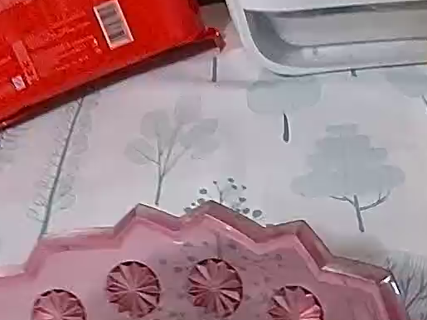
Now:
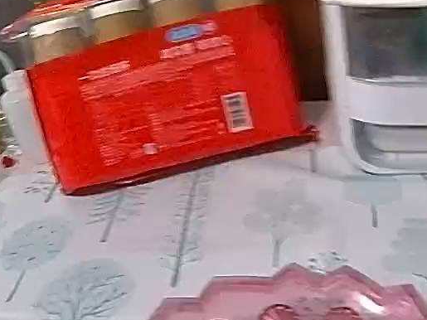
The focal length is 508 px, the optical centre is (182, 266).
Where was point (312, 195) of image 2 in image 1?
[208, 110]
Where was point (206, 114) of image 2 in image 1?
[78, 32]
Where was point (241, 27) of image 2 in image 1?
out of view
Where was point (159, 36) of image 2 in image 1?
out of view
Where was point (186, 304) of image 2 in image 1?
[13, 275]
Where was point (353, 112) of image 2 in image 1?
[244, 0]
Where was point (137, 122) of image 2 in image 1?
[1, 54]
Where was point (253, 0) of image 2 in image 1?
out of view
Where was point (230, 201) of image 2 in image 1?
[112, 129]
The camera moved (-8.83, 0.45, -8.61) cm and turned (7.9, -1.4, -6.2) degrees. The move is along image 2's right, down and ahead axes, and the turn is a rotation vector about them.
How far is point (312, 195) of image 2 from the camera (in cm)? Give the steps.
Match in image 1: (208, 110)
Lens distortion: too large to triangulate
Estimated depth ≈ 49.3 cm
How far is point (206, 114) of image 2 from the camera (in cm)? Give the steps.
Match in image 1: (78, 32)
Lens distortion: too large to triangulate
Estimated depth ≈ 52.2 cm
